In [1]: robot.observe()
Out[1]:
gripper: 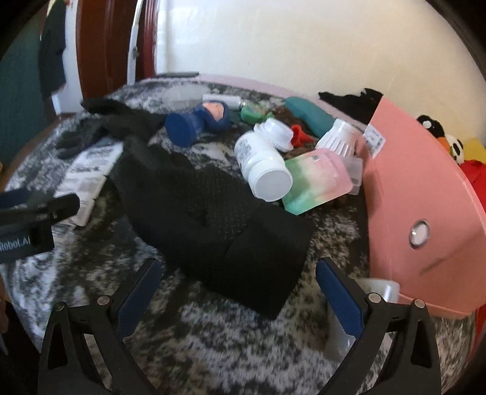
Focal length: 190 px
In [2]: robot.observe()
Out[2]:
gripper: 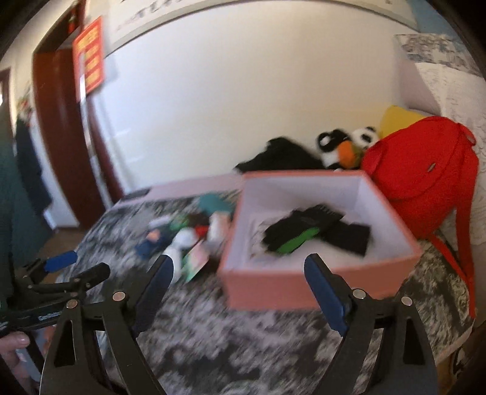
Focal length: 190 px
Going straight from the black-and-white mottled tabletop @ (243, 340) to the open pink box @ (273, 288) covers thirteen centimetres.
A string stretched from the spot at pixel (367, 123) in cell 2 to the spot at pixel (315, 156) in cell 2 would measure thirty-three centimetres.
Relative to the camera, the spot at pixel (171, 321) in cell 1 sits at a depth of eleven centimetres.
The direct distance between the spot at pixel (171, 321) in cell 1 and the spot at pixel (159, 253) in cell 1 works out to six centimetres.
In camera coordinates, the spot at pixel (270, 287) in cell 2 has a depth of twenty-six centimetres.
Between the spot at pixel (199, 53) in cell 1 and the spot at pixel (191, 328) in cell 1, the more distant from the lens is the spot at pixel (199, 53) in cell 1.
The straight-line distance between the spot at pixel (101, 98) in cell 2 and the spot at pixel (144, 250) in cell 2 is ninety-nine centimetres.
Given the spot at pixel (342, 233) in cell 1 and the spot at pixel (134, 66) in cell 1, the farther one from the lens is the spot at pixel (134, 66) in cell 1.
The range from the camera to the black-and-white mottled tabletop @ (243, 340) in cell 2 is twenty-seven centimetres.
